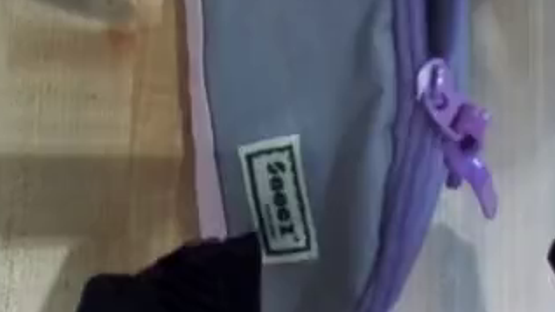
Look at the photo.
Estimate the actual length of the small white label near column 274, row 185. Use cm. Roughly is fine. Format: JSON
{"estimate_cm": 4}

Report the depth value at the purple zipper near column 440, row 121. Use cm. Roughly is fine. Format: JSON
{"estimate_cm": 17}

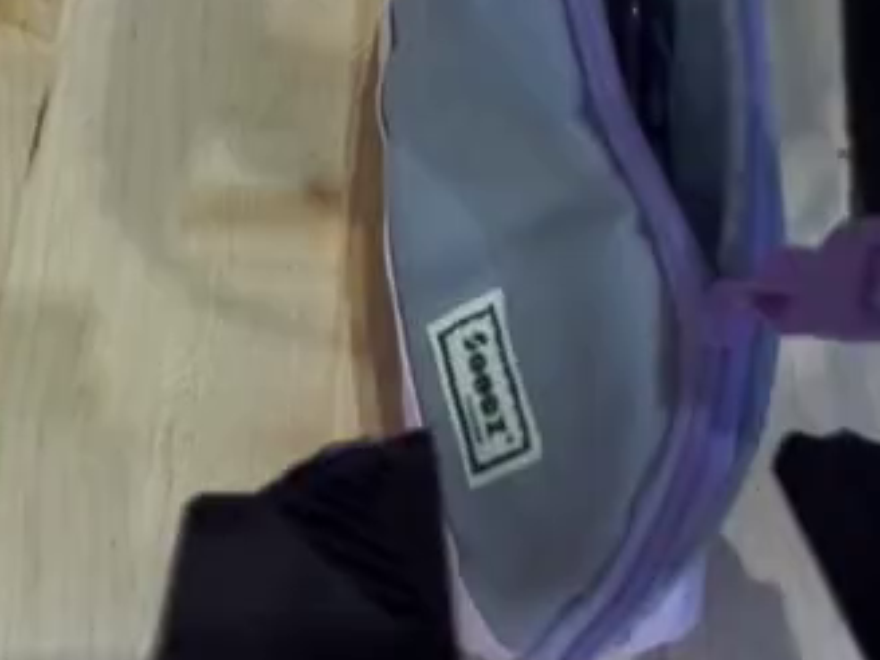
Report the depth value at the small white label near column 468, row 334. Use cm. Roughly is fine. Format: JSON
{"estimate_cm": 22}

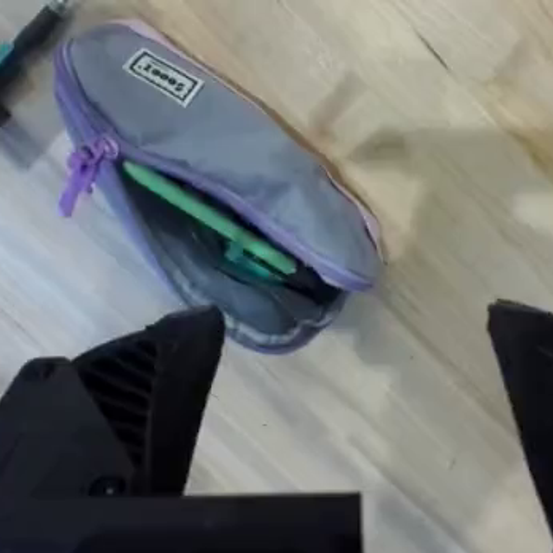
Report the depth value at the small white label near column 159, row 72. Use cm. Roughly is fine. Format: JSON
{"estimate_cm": 32}

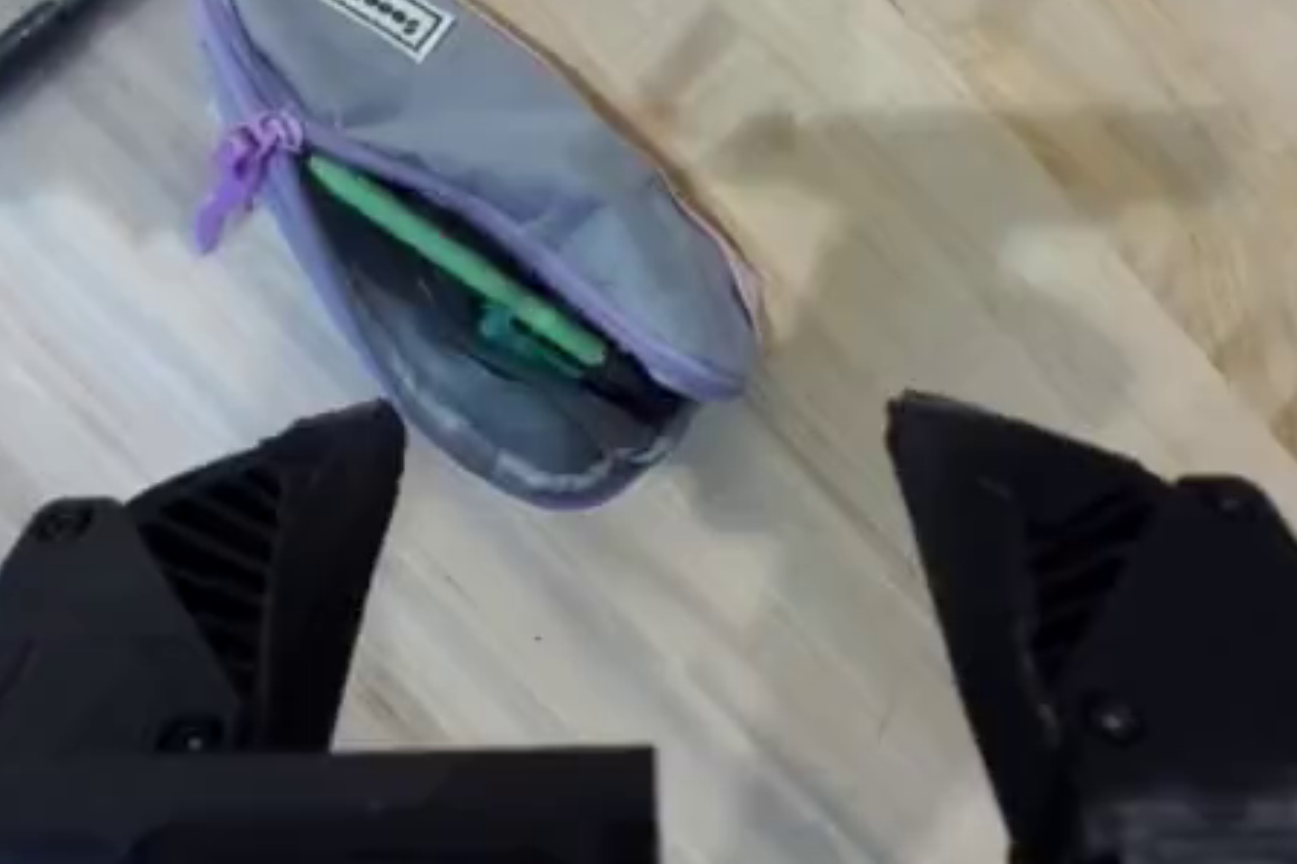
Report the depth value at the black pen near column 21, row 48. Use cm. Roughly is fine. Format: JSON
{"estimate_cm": 40}

